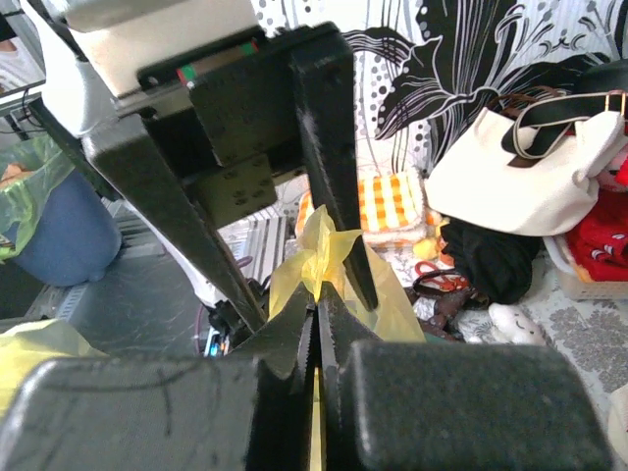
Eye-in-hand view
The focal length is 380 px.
1. Compute the depth of the spot at pixel (416, 205) in camera coordinates.
[A] 714 millimeters
[B] 330 millimeters
[A] 714 millimeters
2. Compute the depth of the spot at pixel (124, 211) in camera coordinates.
[A] 709 millimeters
[B] 1025 millimeters
[C] 1483 millimeters
[B] 1025 millimeters
3. Compute the depth of the spot at pixel (539, 110) in camera coordinates.
[A] 589 millimeters
[B] 379 millimeters
[C] 244 millimeters
[A] 589 millimeters
